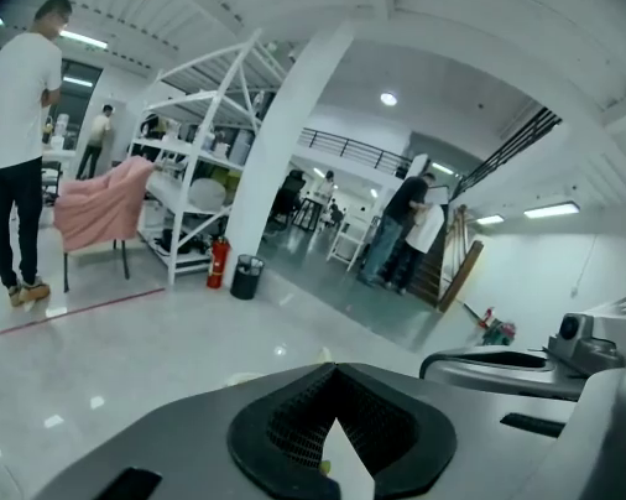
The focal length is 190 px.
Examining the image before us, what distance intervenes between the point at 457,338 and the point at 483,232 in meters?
4.476

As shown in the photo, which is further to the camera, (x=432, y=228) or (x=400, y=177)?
(x=400, y=177)

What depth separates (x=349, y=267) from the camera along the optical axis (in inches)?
98.44

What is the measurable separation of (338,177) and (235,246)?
20.365 feet

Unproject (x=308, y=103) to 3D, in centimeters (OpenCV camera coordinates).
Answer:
(-5.6, -121.5, 137.5)

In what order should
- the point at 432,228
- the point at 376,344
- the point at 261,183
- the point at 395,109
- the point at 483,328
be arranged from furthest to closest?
the point at 395,109, the point at 483,328, the point at 432,228, the point at 261,183, the point at 376,344

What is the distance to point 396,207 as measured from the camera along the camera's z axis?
2045 mm

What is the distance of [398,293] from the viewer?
245.3 centimetres

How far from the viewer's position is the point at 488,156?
442.0 centimetres

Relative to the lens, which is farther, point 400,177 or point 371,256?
point 400,177

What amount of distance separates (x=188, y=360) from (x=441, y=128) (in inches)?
316.30

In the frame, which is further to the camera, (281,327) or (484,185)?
(484,185)

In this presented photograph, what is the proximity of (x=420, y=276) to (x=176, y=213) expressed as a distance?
3.435 metres

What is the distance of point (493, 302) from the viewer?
2.812 m

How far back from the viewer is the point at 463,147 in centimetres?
492.4

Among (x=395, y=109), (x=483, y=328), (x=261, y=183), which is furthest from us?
(x=395, y=109)

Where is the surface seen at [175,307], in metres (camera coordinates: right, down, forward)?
(-0.961, 0.369, 1.112)

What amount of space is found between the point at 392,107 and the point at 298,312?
751.1 cm

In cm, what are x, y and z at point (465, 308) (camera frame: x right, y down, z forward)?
(360.7, 131.4, 345.6)

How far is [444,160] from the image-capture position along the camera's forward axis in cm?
553.9

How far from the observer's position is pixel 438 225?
2196 millimetres

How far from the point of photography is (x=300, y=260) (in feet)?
7.055

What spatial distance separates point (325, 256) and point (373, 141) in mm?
5837
